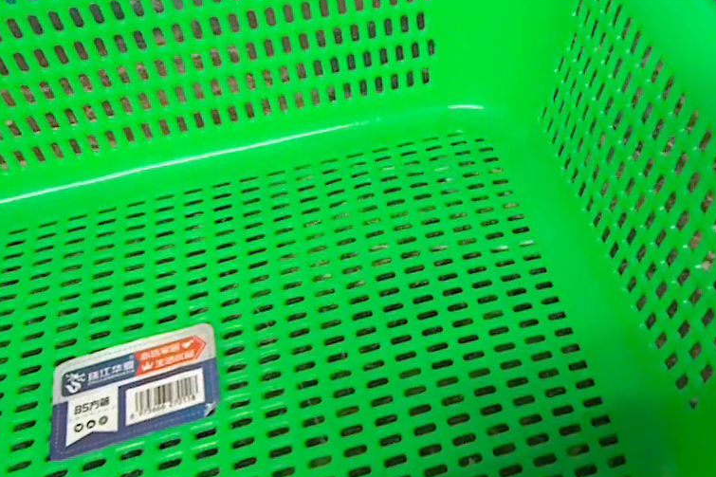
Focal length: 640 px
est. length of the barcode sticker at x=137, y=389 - 2.1 inches
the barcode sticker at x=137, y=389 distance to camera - 8.4 inches
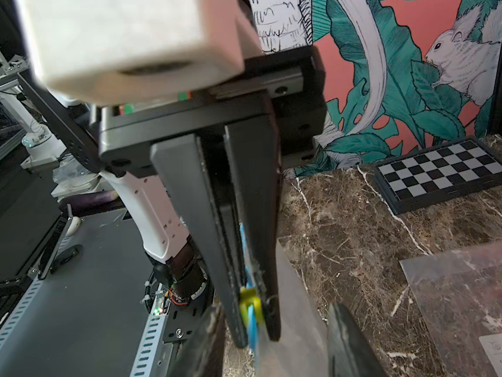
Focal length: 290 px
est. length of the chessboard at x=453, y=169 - 9.8 inches
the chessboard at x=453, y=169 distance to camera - 24.9 inches
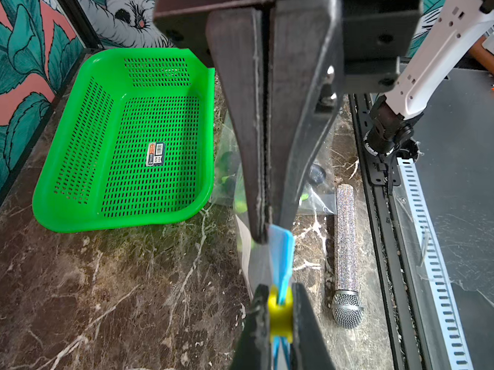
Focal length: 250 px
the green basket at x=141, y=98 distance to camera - 23.7 inches
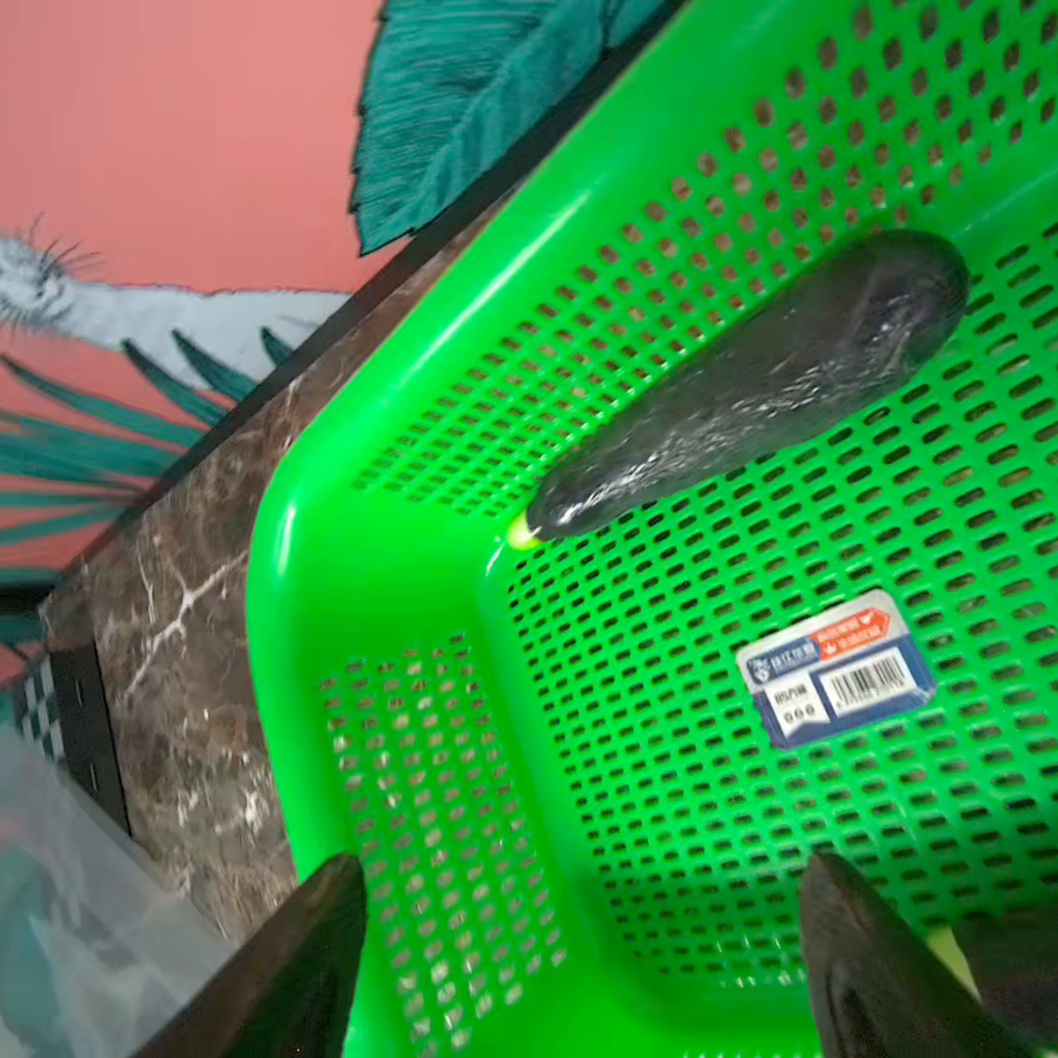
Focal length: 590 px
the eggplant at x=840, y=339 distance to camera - 6.3 inches
